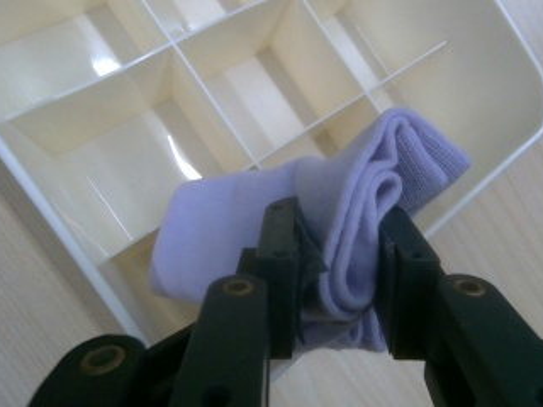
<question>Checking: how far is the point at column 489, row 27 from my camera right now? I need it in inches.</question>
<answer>6.6 inches</answer>
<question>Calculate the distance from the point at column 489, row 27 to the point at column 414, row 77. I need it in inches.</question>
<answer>1.9 inches</answer>
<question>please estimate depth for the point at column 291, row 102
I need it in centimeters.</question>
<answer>20.6 centimeters</answer>
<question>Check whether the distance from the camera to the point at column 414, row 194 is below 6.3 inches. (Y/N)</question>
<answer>Y</answer>
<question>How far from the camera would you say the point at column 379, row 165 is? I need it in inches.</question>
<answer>3.4 inches</answer>
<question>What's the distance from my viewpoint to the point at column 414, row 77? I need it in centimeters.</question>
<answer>21.1 centimeters</answer>
